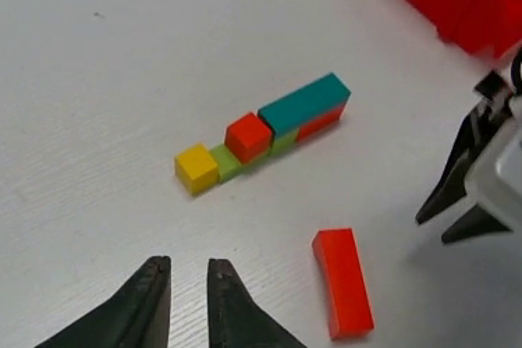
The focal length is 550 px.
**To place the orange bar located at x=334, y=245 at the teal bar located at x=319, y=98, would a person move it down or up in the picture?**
Up

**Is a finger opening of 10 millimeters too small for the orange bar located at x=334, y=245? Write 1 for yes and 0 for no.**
1

